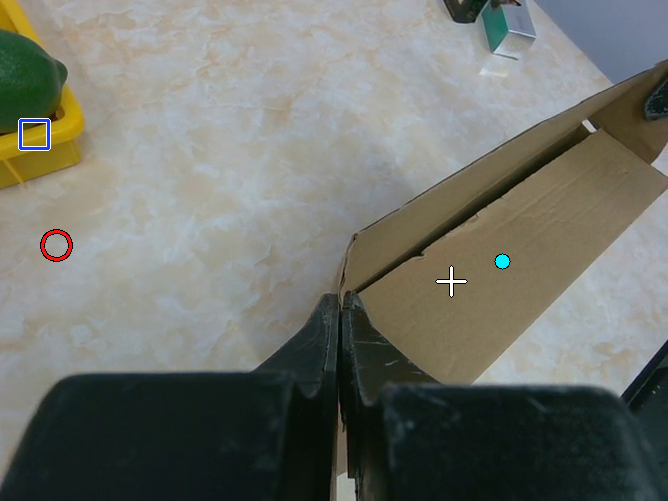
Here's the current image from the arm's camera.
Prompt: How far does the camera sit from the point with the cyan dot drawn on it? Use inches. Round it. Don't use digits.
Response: eight inches

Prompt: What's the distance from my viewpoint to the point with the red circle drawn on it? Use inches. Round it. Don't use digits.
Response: thirteen inches

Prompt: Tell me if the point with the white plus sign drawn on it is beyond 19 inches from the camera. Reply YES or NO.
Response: NO

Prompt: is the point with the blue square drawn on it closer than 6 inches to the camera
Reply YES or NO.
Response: NO

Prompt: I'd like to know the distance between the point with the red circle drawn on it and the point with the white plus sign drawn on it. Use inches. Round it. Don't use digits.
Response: twelve inches

